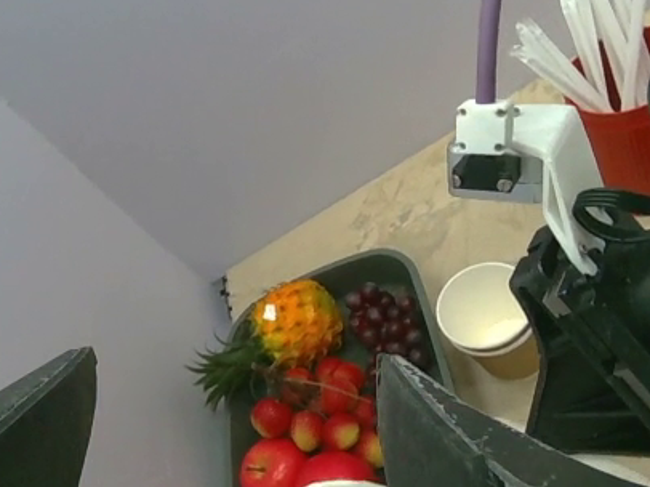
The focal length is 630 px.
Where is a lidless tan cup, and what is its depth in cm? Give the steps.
Position in the image: (485, 313)
Edge pixels: (467, 266), (499, 379)
Size in the image = √((499 − 467)² + (379 − 266)²) = 117 px
Physical size ≈ 11.1 cm
Distance from the camera = focal length × physical size / size in the image = 630 × 11.1 / 117 = 59.8 cm
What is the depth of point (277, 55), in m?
0.741
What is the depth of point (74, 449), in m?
0.130
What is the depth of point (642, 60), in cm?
56.6
